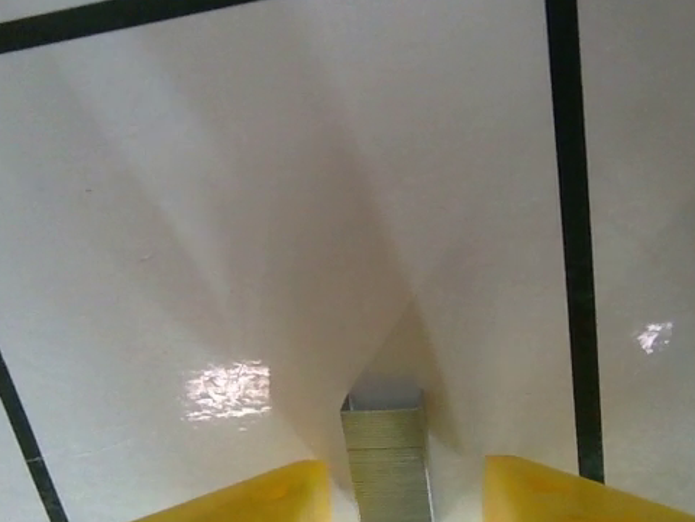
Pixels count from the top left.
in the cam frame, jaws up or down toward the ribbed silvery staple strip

Up.

